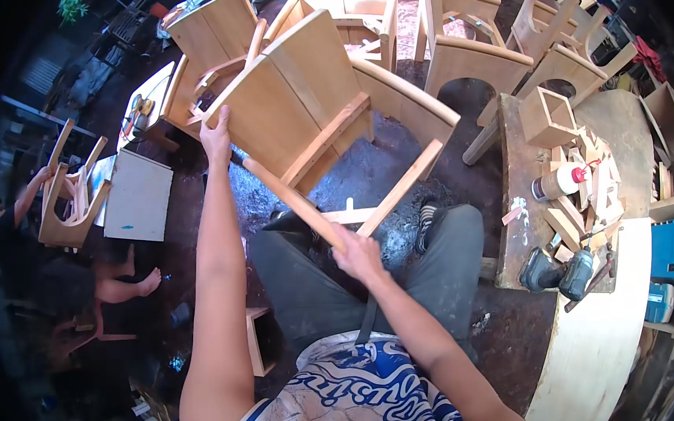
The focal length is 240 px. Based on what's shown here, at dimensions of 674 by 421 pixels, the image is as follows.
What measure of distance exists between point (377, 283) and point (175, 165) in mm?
1700

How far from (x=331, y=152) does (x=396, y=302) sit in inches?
23.11

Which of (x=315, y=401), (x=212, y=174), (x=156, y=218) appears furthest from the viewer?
(x=156, y=218)

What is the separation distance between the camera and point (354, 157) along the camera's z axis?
1199mm

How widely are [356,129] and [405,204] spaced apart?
0.435m

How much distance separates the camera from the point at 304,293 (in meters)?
0.545

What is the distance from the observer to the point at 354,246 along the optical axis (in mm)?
501

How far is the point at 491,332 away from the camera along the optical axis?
0.922 m

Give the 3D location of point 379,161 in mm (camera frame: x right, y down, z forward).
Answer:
(205, -242, 1166)

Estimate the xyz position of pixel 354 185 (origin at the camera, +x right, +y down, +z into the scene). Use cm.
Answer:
(8.5, -11.9, 116.4)

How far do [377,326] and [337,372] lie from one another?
0.178 metres

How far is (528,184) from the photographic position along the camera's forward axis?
0.526 metres

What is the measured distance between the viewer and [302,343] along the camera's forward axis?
51.8cm

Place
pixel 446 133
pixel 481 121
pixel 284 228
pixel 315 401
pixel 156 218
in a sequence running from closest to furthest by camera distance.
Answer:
pixel 315 401, pixel 446 133, pixel 284 228, pixel 481 121, pixel 156 218

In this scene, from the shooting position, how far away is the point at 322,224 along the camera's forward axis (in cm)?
55.5

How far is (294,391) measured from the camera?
0.233 metres

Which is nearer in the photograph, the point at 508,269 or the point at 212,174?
the point at 212,174

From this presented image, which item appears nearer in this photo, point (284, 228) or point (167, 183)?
point (284, 228)

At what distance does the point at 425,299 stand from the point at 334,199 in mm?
764

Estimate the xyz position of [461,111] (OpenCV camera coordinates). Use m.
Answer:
(0.708, -0.586, 1.181)

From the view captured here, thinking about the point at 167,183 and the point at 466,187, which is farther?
the point at 167,183

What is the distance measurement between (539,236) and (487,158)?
0.746 m

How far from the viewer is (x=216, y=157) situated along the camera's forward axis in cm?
44.5
